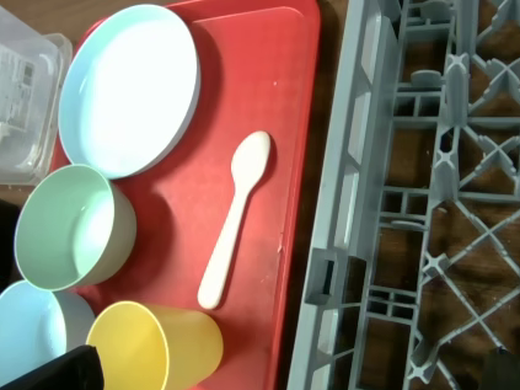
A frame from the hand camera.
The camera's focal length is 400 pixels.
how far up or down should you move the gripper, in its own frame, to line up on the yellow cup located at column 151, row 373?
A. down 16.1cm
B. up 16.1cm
A
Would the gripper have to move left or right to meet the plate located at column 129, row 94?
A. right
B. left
B
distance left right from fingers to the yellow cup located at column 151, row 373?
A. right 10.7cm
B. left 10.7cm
B
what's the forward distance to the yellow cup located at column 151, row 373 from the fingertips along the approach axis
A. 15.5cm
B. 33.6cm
A
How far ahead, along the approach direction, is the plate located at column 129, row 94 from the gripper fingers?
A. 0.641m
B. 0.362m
B
